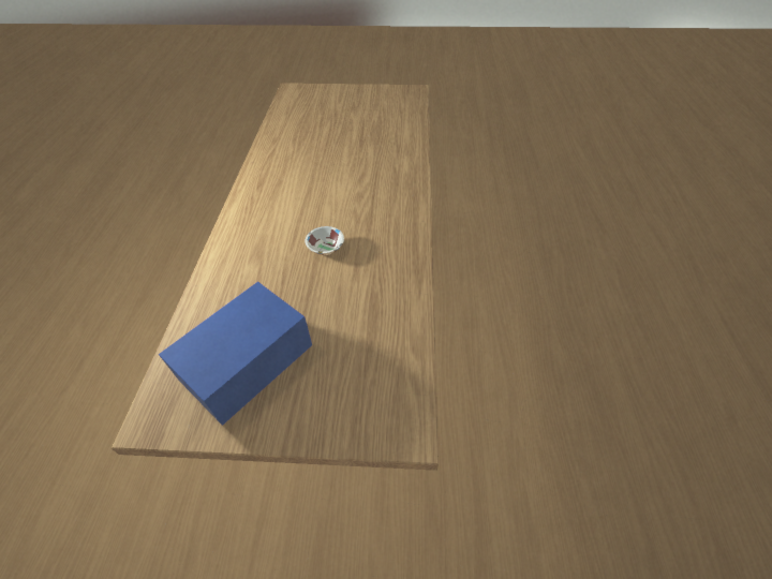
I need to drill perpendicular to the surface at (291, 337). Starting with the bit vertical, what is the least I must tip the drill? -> 89 deg
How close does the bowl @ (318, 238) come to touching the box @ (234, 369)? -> 156 millimetres
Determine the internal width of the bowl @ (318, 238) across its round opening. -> 76 millimetres
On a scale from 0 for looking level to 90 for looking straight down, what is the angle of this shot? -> 50 deg
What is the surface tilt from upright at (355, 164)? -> 90 deg
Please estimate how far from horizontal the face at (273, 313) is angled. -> 0 deg
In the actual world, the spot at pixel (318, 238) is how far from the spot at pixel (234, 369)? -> 392 millimetres
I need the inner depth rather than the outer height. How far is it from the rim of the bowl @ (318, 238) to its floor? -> 28 millimetres
